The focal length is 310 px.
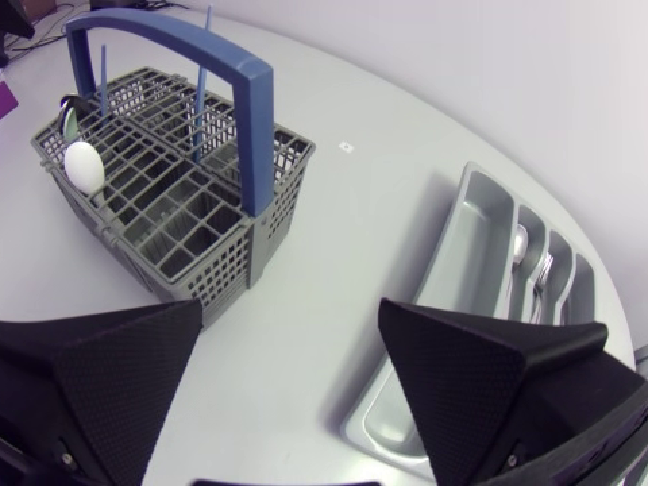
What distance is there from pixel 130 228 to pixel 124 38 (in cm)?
69.7

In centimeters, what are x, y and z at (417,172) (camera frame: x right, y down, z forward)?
(13.7, -10.0, 42.1)

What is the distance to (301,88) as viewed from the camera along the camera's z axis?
18.67 inches

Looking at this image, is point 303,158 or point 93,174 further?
point 303,158

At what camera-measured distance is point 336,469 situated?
0.687ft

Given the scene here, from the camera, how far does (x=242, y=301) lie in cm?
27.0

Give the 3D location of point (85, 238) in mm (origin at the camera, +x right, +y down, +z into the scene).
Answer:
(-254, -2, 257)

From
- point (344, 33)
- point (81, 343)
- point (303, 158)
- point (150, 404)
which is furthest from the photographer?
point (344, 33)

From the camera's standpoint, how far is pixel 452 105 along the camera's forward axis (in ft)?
1.766

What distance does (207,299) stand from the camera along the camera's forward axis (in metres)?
0.195

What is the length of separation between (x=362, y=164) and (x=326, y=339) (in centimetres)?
24.0

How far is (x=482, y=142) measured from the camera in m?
0.523

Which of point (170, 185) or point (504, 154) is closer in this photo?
point (170, 185)

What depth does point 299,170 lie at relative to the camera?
0.691ft

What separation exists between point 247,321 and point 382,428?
0.516 feet

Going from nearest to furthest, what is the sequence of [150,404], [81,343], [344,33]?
[81,343] < [150,404] < [344,33]

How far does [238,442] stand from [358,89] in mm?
555

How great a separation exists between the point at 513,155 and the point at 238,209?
1.942 feet

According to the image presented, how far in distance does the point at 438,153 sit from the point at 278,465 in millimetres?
471

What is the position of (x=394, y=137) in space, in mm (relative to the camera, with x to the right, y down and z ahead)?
(114, -165, 454)

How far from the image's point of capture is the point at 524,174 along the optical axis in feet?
1.670

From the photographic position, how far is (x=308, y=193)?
35.4cm
